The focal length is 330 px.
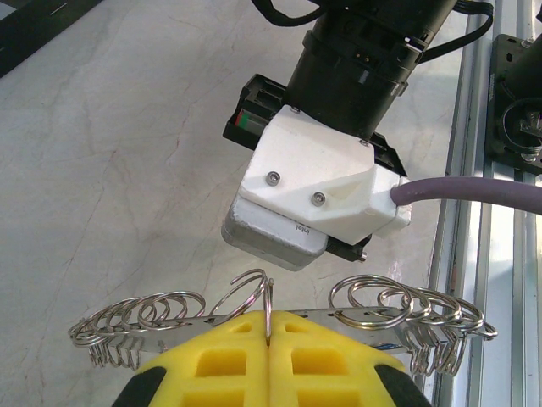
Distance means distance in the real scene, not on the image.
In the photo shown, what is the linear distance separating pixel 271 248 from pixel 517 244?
25.8 cm

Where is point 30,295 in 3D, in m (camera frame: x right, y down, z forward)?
(-0.161, 0.062, 0.225)

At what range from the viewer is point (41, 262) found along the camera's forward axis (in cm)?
23.6

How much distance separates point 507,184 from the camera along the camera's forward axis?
8.2 centimetres

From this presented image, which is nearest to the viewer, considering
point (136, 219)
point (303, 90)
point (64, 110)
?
point (303, 90)

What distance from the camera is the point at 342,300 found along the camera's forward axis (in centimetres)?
24.3

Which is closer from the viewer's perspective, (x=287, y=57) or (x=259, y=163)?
(x=259, y=163)

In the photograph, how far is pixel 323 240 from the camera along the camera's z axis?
130 mm

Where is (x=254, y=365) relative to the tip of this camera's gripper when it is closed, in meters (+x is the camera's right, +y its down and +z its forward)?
(-0.003, -0.004, -0.028)

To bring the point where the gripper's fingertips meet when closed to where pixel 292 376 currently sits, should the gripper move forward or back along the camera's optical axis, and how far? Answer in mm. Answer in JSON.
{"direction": "back", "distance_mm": 32}

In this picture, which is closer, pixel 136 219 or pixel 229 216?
pixel 229 216

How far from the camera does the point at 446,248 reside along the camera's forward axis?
273mm

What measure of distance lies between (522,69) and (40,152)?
457 millimetres

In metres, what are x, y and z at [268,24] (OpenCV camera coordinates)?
(0.003, -0.210, 0.385)

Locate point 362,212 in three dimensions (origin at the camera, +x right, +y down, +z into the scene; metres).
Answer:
(0.033, 0.003, 0.113)

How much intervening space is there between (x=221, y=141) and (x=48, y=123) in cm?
15.3

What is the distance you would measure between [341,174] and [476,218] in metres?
0.214

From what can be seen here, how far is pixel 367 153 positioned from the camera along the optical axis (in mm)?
161

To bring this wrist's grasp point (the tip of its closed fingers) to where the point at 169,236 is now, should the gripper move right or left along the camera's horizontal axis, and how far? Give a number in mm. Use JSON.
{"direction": "left", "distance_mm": 74}

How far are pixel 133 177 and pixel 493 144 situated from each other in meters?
0.336

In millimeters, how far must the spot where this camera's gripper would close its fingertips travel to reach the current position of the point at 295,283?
157

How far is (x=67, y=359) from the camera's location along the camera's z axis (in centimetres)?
20.9

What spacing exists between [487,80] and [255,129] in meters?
0.340

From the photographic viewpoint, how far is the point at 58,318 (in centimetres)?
22.0

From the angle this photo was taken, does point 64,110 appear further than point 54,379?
Yes

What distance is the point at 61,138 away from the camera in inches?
11.22

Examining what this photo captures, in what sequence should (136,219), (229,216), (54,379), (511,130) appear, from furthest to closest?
(511,130)
(136,219)
(54,379)
(229,216)
